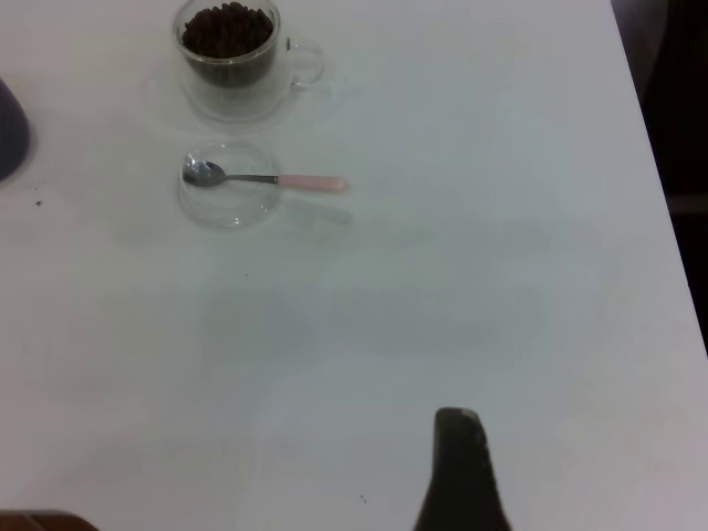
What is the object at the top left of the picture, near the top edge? It is a clear glass cup with a handle, holding dark brown beans.
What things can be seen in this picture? Glass cup of dark beans, spoon, clear round dish, white table
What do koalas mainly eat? Koalas mainly eat eucalyptus leaves.
what depth is the spot at pixel (302, 284) at
Use millimetres. A rough figure will do. 512 mm, roughly.
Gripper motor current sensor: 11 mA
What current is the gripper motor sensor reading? The gripper motor current sensor reads 11 mA.
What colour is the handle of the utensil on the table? The handle is pink.
For this photo, is the spot at pixel (653, 376) or the spoon at (264, 178) closer to the camera? That's the spot at pixel (653, 376).
